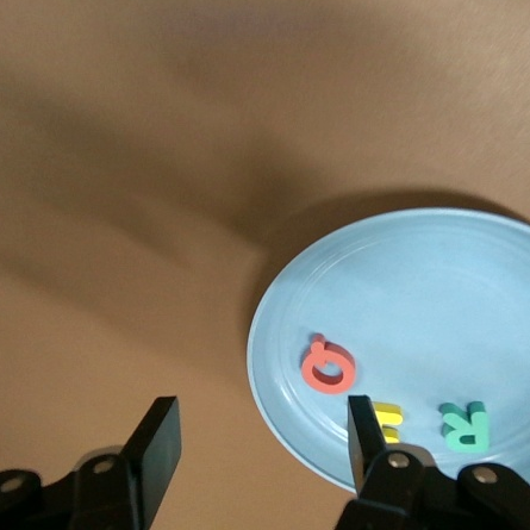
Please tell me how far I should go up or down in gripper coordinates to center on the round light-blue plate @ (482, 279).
up 0.034 m
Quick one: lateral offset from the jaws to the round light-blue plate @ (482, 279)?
right 0.109 m
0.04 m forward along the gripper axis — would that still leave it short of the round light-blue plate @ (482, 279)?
yes
